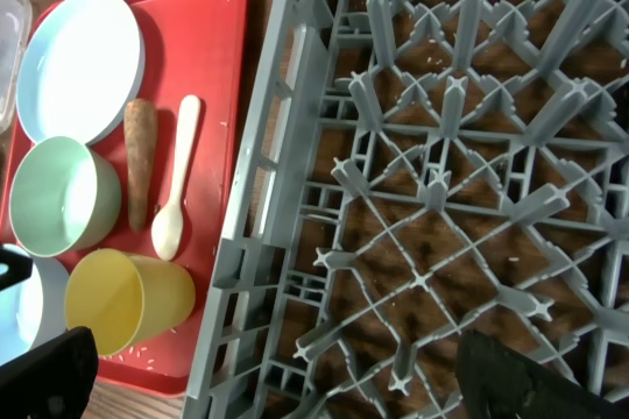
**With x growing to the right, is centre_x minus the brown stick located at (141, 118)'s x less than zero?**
no

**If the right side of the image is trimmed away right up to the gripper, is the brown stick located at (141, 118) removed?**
no

